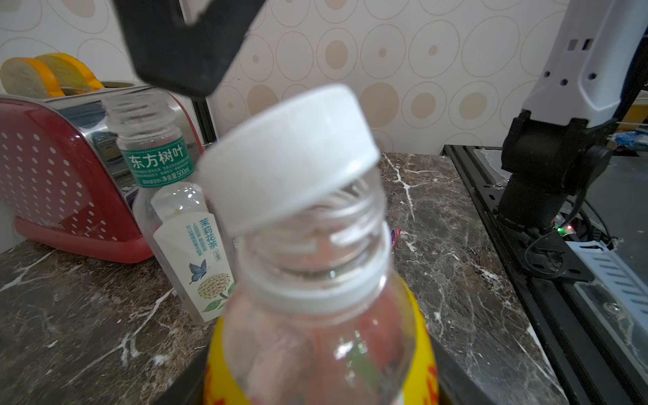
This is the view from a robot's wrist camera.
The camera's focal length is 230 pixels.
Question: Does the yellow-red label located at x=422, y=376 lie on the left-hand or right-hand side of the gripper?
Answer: To bring the tool in line with the yellow-red label located at x=422, y=376, nudge it right.

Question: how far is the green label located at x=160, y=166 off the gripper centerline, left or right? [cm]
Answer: In the left-right direction, the green label located at x=160, y=166 is displaced from the claw by 11.5 centimeters to the left.

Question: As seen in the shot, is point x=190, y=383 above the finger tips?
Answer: No.

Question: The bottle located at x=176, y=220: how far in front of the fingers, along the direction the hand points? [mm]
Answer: In the gripper's forward direction, the gap from the tips to the bottle located at x=176, y=220 measures 87 millimeters.

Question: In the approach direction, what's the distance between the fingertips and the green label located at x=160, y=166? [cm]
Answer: Looking down the gripper's axis, the fingertips are behind the green label located at x=160, y=166 by 9.3 centimeters.

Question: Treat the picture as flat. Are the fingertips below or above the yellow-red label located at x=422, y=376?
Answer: The fingertips appear above the yellow-red label located at x=422, y=376 in the picture.

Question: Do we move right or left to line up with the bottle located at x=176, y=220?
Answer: In this image, the bottle located at x=176, y=220 sits on the gripper's left.

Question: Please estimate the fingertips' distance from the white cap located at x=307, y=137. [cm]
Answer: Distance from the claw tips to the white cap located at x=307, y=137 is estimated at 7.8 centimeters.

